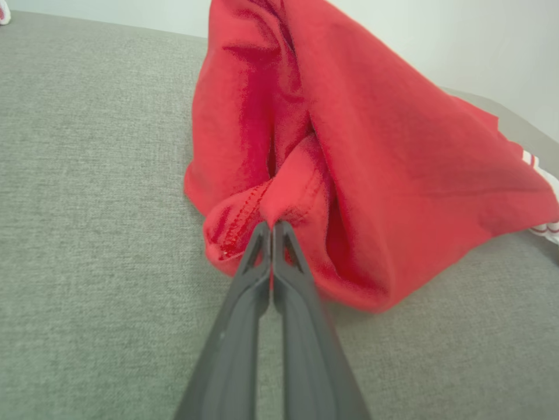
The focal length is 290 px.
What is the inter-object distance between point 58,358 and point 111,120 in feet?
0.464

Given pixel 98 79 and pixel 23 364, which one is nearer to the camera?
pixel 23 364

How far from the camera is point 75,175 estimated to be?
0.474 feet

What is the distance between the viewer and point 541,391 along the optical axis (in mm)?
155

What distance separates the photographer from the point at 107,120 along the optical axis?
17.7cm

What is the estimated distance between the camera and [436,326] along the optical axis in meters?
0.159

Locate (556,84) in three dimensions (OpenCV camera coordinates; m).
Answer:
(0.780, -0.355, 0.793)

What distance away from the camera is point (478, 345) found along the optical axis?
0.528 ft

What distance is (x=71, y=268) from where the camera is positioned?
0.118 m

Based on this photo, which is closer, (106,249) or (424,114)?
(106,249)

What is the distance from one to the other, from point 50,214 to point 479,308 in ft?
0.808

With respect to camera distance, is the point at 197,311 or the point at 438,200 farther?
the point at 438,200

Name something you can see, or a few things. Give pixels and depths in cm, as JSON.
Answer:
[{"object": "red garment", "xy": [390, 157], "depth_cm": 15.7}, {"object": "grey padded bench", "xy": [39, 203], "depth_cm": 13.0}]

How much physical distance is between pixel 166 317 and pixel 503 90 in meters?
0.995

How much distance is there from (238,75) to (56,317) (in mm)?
132

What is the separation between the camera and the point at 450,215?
180 millimetres

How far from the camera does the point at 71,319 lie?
4.25 inches

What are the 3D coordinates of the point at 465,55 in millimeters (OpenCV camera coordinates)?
(436, -363, 673)
